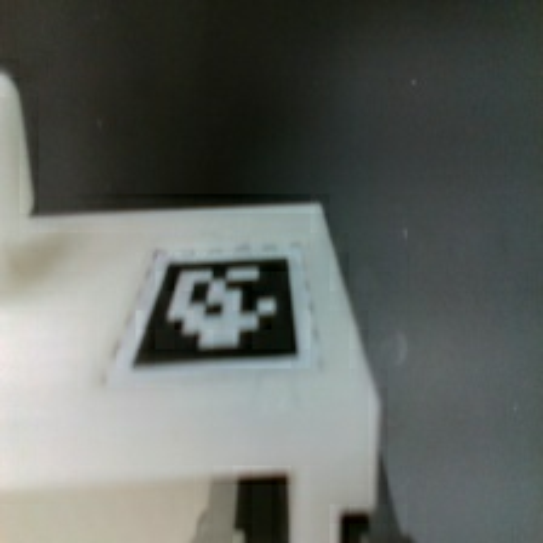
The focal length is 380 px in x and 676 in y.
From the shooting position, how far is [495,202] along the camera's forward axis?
0.421 ft

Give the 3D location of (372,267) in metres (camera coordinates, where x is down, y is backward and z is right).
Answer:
(0.000, -0.135, 0.034)

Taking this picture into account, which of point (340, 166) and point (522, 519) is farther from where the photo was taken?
point (522, 519)

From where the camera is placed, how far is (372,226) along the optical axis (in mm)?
132

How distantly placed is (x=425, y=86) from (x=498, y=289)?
0.049m

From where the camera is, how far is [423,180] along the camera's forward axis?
0.128 meters

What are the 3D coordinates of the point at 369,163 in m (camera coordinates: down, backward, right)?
(-0.019, -0.128, 0.031)

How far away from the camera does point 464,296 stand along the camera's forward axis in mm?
136

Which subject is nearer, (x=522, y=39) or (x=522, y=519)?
(x=522, y=39)

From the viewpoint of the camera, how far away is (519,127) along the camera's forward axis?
0.404 feet

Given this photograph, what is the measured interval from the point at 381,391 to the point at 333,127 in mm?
59

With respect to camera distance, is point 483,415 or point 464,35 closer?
point 464,35

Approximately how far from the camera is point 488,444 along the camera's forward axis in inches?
5.79

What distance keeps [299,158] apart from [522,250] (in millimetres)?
78

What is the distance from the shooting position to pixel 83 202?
0.135 meters

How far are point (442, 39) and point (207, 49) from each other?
0.074m

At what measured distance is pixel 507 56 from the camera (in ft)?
0.391

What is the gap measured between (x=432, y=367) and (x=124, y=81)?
0.122 m

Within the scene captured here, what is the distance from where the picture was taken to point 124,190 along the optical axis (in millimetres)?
134

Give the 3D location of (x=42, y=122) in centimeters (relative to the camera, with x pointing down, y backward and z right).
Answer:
(-2.8, -13.0, -7.9)

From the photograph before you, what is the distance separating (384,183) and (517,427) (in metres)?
0.076
